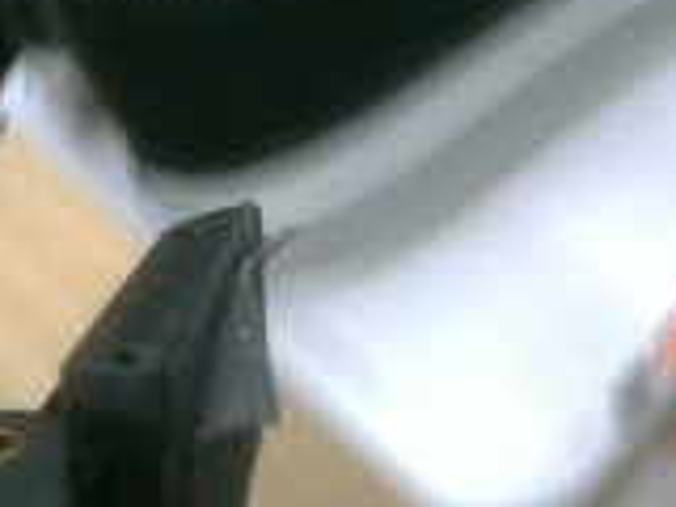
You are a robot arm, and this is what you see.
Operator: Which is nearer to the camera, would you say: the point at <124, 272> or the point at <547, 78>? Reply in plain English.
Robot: Out of the point at <124, 272> and the point at <547, 78>, closest to the camera is the point at <547, 78>.
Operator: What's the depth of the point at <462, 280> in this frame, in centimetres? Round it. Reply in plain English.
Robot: The distance from the camera to the point at <462, 280> is 18 centimetres.
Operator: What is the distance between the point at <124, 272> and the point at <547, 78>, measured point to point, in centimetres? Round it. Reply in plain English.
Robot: The point at <124, 272> and the point at <547, 78> sit about 34 centimetres from each other.
